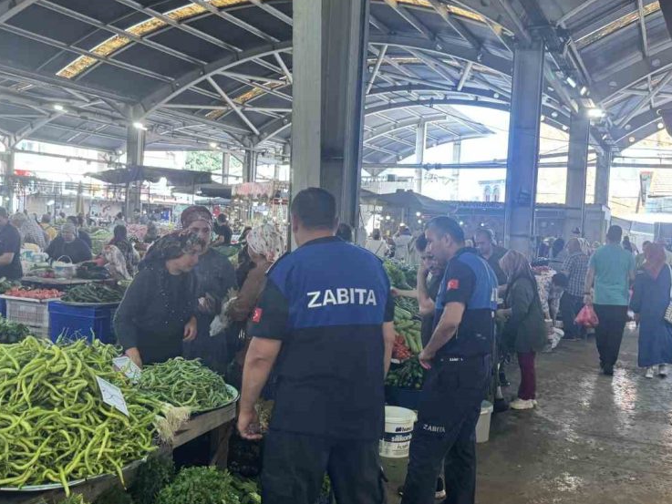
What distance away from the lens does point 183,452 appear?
3592 mm

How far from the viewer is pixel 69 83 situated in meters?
19.0

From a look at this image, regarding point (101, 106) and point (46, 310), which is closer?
point (46, 310)

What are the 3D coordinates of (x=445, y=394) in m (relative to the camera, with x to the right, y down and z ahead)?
(0.63, 0.81, 3.55)

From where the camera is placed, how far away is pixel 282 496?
8.30 ft

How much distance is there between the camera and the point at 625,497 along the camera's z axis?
4.44 metres

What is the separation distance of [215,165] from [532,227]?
3835cm

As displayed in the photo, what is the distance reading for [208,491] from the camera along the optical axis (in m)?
2.61

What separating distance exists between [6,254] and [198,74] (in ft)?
47.6

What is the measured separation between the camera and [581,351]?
31.3ft

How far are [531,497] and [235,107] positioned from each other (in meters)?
21.5

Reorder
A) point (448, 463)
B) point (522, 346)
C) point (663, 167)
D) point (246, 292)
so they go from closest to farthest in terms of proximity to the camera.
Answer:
point (448, 463) → point (246, 292) → point (522, 346) → point (663, 167)

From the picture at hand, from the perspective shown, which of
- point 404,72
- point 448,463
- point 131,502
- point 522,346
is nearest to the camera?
point 131,502

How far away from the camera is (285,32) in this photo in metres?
18.7

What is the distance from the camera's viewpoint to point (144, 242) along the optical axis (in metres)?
13.3

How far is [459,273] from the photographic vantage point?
367cm

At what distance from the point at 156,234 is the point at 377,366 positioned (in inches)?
528

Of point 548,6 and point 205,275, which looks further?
point 548,6

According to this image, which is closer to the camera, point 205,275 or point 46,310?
point 205,275

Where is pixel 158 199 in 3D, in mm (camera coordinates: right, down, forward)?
(-11833, -3536, 41541)

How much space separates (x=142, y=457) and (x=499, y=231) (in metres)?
22.5

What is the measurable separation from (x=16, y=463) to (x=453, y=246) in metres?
2.67

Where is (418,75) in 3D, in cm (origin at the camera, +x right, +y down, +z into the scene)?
(294, -626, 2181)
